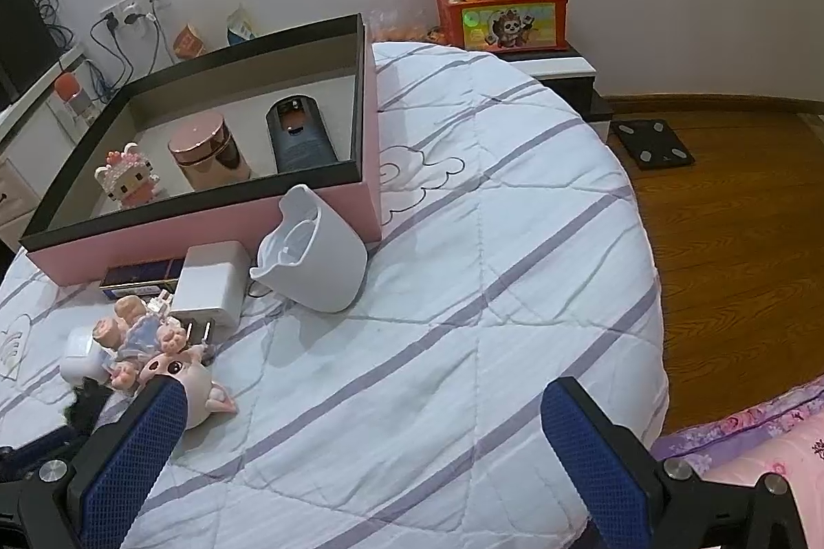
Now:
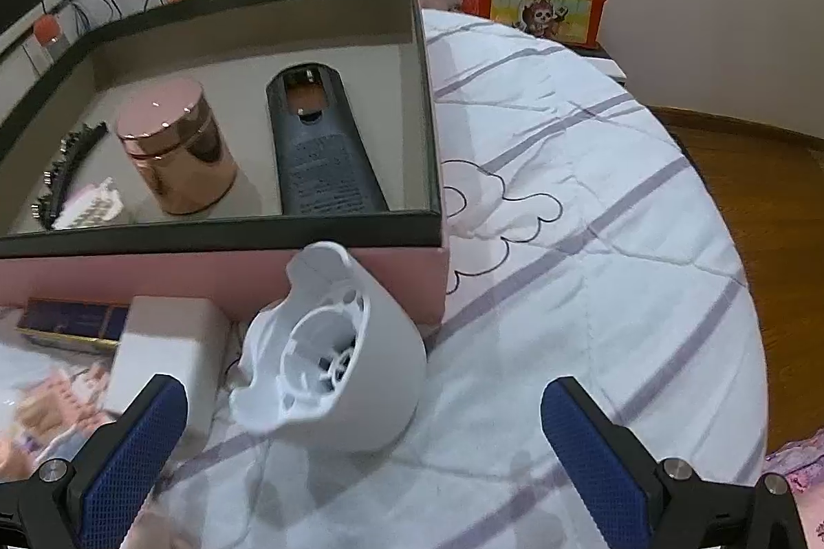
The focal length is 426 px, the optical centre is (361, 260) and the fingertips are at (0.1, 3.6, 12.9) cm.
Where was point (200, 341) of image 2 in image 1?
[232, 263]
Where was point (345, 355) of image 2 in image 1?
[309, 240]
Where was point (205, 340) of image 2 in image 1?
[235, 263]
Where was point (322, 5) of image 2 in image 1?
[300, 51]
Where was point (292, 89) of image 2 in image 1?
[284, 115]
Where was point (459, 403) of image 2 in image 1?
[390, 280]
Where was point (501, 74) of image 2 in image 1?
[434, 83]
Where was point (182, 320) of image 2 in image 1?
[220, 253]
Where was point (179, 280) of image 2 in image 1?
[216, 230]
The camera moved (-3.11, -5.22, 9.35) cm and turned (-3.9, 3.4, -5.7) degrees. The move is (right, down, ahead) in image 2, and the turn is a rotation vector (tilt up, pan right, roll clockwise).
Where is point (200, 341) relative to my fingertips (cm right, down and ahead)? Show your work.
Match in image 1: (232, 263)
Lens distortion: small
With the camera's turn undone = (232, 263) rotated by (3.9, -3.4, 5.7) degrees = (205, 219)
Parallax in y = 219 - 341 = -122 px
Pixels from centre = 219 - 260 = -41 px
Depth = (focal length * move down - pixels from centre * move ahead) / parallax = (426 * (-5.22) - (-41) * 9.35) / (-122) = (-2223.72 - (-383.35)) / (-122) = -1840.37 / (-122) = 15.1 cm
Right of the camera ≈ -6.1 cm
Down from the camera ≈ 3.0 cm
From the fingertips = (right, down, depth) - fingertips = (-6.1, 3.0, 15.1) - (0.1, 3.6, 12.9) = (-6.2, -0.6, 2.2) cm
Between the fingers? no
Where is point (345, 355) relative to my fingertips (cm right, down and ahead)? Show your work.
Match in image 1: (309, 240)
Lens distortion: small
With the camera's turn undone = (309, 240) rotated by (3.9, -3.4, 5.7) degrees = (287, 204)
Parallax in y = 204 - 355 = -151 px
Pixels from centre = 204 - 260 = -56 px
Depth = (focal length * move down - pixels from centre * move ahead) / parallax = (426 * (-5.22) - (-56) * 9.35) / (-151) = (-2223.72 - (-523.6)) / (-151) = -1700.12 / (-151) = 11.3 cm
Right of the camera = (x - centre x) * depth / focal length = (345 - 361) * 11.3 / 426 = -0.4 cm
Down from the camera = (y - centre y) * depth / focal length = (355 - 260) * 11.3 / 426 = 2.5 cm
From the fingertips = (right, down, depth) - fingertips = (-0.4, 2.5, 11.3) - (0.1, 3.6, 12.9) = (-0.5, -1.1, -1.6) cm
Between the fingers? maybe
